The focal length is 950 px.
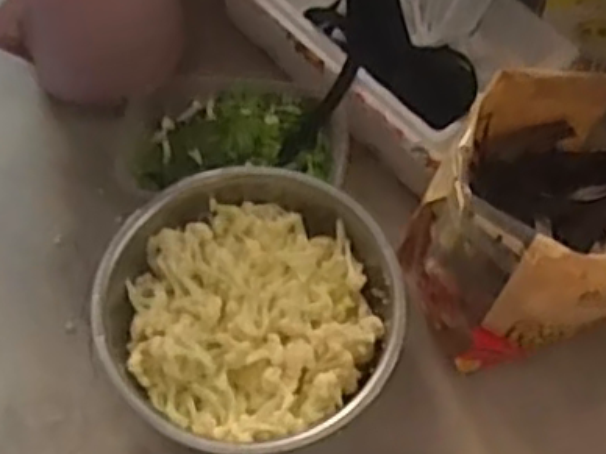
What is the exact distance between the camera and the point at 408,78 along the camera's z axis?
2.801 ft

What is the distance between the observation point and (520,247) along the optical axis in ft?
2.150

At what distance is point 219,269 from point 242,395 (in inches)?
4.16

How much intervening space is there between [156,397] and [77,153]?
286 mm

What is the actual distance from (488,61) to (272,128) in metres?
0.257

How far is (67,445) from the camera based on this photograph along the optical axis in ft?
2.559

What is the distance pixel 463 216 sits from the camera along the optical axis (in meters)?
0.671

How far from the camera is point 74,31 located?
0.827 m

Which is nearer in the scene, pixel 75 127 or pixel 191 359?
pixel 191 359

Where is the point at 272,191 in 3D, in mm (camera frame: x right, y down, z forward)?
(-27, -32, 851)

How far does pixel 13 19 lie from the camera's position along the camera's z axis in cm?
81.3

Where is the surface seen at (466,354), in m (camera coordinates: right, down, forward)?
(0.141, 0.110, 0.815)

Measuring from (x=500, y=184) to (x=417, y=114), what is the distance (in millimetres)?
144

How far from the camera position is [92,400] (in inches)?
31.34

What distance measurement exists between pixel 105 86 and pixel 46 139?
0.274 feet

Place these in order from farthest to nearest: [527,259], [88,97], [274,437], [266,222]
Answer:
[88,97]
[266,222]
[274,437]
[527,259]

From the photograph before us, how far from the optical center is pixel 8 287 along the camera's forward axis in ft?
2.763

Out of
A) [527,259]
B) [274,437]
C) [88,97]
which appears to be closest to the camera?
[527,259]

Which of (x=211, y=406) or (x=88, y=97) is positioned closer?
(x=211, y=406)

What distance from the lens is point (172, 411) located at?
758mm

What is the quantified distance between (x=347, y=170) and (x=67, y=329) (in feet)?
0.974

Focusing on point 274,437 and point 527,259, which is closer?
point 527,259

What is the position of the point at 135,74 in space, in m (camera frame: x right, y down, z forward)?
(-0.157, -0.143, 0.891)
